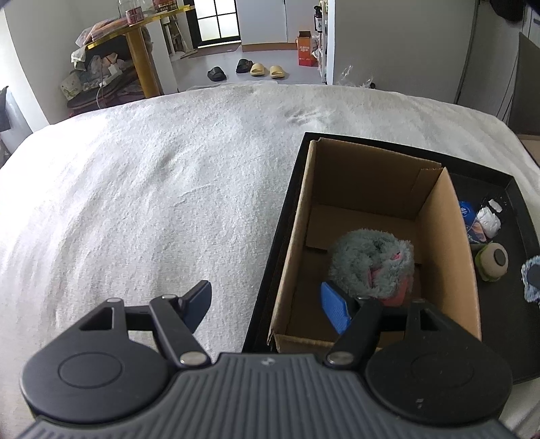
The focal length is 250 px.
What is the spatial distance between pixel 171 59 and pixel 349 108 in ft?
8.981

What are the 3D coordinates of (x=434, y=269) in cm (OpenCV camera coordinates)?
(16.9, 4.5, 21.0)

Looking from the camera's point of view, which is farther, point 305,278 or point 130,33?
point 130,33

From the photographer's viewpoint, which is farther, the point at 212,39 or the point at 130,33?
the point at 212,39

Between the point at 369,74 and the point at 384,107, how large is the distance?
103.5cm

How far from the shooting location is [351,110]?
18.59 inches

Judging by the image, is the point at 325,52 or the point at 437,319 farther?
the point at 325,52

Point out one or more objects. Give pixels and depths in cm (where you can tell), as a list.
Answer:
- burger-shaped toy (493, 258)
- white blanket (152, 203): 35.5 cm

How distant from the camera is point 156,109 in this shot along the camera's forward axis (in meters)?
0.553

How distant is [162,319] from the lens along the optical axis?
0.260ft

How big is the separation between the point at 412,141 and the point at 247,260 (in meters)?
0.380

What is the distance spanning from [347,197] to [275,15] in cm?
250.6

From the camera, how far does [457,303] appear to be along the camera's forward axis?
15.3cm

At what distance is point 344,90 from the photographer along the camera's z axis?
52.6 cm

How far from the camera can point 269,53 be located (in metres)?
2.032

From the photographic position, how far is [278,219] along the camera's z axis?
0.308 meters

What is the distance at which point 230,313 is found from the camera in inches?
9.52

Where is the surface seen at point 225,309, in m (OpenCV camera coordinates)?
(-0.043, 0.086, 0.245)
